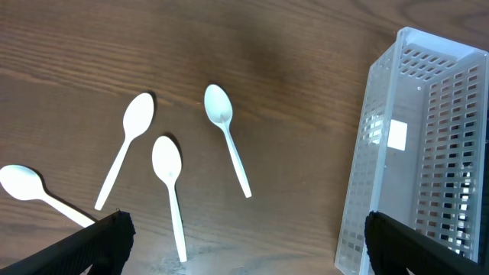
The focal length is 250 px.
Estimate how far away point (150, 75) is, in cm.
36.8
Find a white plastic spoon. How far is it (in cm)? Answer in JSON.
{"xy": [216, 99], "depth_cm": 36.2}
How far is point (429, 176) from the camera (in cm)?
36.1
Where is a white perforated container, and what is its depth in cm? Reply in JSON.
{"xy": [416, 175], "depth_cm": 38.1}
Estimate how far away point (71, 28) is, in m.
0.368
